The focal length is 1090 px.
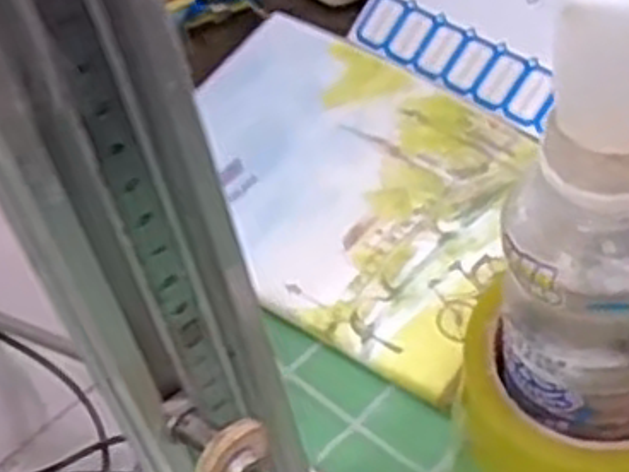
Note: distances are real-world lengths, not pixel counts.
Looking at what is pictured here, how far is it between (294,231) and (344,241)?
2.4 centimetres

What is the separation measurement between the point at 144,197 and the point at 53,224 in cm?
2.0

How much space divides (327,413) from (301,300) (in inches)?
1.94

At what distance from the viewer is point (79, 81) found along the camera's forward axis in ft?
0.644

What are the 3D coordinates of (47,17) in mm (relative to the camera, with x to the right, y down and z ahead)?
(-44, -36, 185)

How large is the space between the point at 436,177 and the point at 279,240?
76mm

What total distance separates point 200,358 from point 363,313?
7.51 inches

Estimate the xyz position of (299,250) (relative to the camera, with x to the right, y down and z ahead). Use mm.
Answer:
(-6, 6, 476)

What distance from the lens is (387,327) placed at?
0.441 m

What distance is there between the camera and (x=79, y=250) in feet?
0.717

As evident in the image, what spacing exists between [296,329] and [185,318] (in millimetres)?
209

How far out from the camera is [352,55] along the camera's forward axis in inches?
21.37

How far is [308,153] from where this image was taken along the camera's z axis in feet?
1.681

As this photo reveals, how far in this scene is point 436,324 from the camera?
1.431 feet

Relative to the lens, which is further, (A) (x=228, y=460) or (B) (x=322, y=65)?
(B) (x=322, y=65)

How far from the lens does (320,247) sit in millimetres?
475

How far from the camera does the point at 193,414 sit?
268 millimetres

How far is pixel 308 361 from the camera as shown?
17.76 inches

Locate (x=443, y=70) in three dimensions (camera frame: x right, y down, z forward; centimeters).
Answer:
(6.5, -8.2, 54.0)
